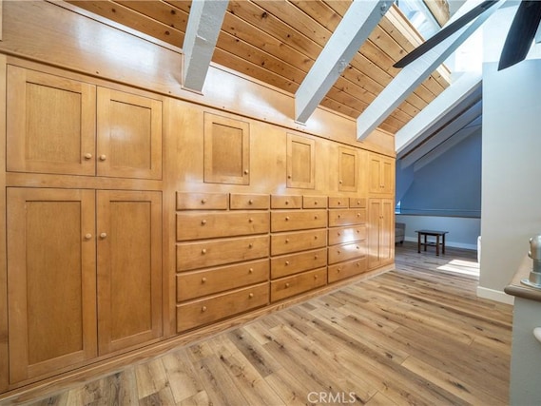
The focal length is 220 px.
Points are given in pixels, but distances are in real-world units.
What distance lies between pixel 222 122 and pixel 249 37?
0.75m

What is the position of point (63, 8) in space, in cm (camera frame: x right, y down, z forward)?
(-128, -120, 126)

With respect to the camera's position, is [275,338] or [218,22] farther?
[275,338]

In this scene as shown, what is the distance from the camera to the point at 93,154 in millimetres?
1346

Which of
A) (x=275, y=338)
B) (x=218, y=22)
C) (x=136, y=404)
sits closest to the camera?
(x=136, y=404)

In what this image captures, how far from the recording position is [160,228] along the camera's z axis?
1.58 meters

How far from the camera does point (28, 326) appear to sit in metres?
1.18

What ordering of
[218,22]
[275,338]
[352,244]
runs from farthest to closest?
[352,244]
[275,338]
[218,22]

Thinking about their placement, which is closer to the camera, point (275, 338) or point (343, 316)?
point (275, 338)

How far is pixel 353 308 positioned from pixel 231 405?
5.25 ft

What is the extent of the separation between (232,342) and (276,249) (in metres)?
0.89

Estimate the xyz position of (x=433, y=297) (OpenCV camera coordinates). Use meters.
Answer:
(1.94, 1.13, 2.68)

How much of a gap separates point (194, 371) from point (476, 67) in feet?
15.6

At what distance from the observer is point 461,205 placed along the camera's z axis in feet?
21.1

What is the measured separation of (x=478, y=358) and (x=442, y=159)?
6539 millimetres

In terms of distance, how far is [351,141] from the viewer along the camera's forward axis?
9.97ft

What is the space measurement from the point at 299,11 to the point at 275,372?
109 inches

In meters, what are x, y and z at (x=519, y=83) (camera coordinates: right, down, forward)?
(2.77, -1.34, 2.53)

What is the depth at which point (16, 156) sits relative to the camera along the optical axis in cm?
114

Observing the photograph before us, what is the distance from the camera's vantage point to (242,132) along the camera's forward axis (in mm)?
2013

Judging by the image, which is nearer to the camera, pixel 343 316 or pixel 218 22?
pixel 218 22

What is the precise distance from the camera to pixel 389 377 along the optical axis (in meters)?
1.44

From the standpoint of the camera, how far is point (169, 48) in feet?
5.32
